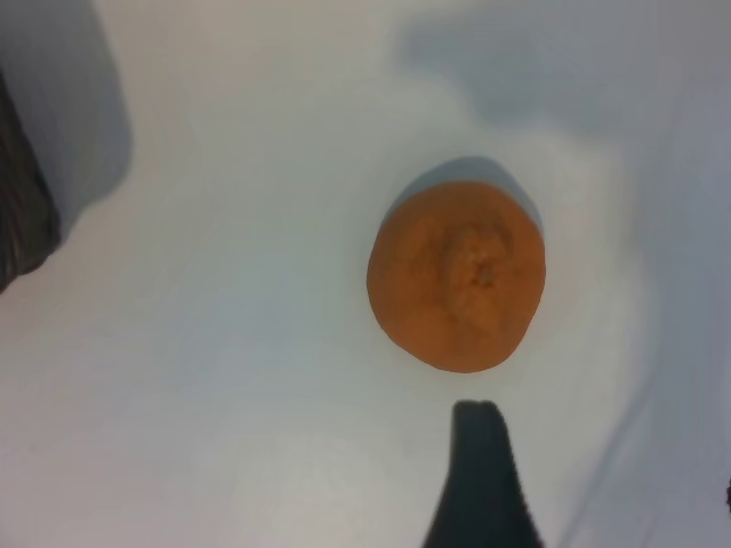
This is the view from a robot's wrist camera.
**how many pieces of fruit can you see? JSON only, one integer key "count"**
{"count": 1}

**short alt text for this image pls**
An orange, mandarin-like fruit on a pale surface, seen from above.

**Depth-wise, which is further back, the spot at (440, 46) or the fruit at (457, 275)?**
The spot at (440, 46).

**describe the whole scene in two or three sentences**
A round orange object that looks like a mandarin sits on a plain pale surface, with soft shadows around it. A blurry dark shape, probably a gripper finger, comes in from the bottom edge. Part of a dark brown object shows at the left edge.

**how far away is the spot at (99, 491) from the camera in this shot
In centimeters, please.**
Approximately 33.7 cm.

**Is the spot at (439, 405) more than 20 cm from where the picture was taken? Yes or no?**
Yes.

